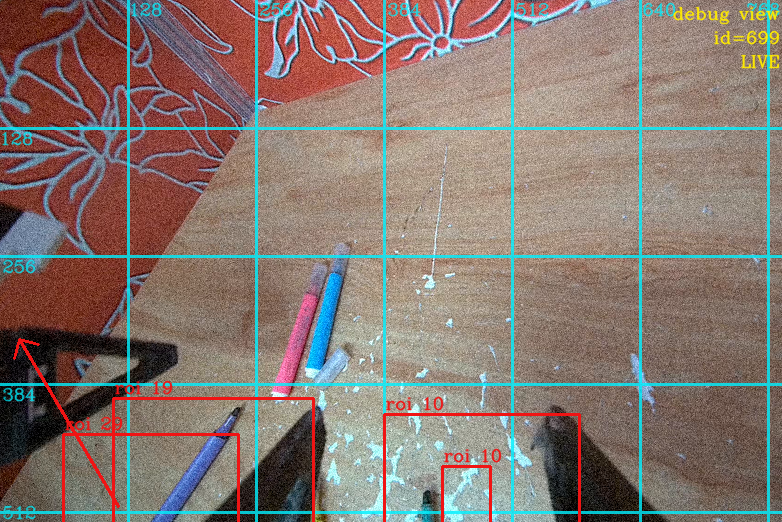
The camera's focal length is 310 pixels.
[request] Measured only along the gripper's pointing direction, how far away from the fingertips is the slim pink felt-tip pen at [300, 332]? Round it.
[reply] 19 centimeters.
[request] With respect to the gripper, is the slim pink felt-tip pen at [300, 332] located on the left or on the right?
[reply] Left.
